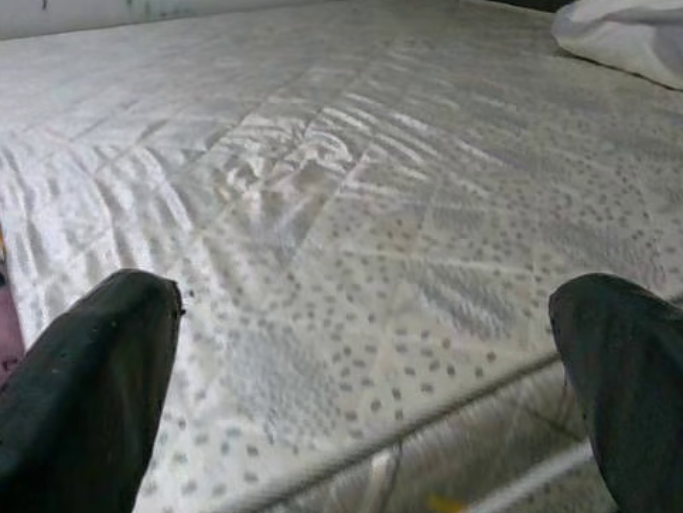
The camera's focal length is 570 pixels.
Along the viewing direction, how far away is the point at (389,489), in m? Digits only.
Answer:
0.322
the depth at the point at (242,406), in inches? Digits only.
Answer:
13.9
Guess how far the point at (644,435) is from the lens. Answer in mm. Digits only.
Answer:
79
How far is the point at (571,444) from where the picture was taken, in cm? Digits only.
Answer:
38.2
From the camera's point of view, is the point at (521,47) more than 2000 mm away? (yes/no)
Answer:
No
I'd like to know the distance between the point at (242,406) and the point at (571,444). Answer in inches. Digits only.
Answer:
8.5
